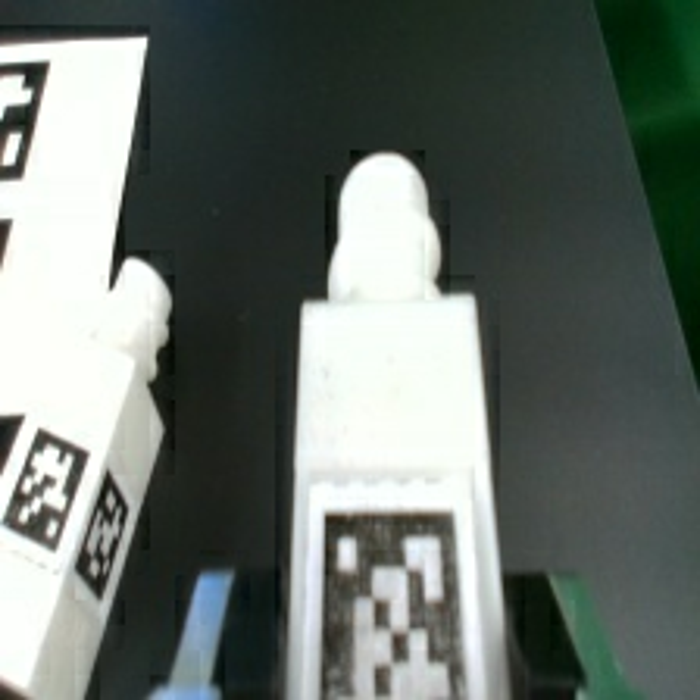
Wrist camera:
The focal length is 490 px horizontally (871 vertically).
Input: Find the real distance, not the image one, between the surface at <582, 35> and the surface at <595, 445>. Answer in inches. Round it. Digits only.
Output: 6
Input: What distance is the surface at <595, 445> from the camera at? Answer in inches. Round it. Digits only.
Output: 7
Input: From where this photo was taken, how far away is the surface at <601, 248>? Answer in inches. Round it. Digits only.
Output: 9
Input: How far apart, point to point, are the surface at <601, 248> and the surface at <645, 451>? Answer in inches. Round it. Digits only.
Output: 2
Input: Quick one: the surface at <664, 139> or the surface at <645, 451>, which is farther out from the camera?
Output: surface at <664, 139>
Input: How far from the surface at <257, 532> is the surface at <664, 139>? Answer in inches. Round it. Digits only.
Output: 19
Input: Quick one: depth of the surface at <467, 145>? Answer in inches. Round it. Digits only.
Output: 9
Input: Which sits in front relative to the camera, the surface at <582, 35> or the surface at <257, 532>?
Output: surface at <257, 532>
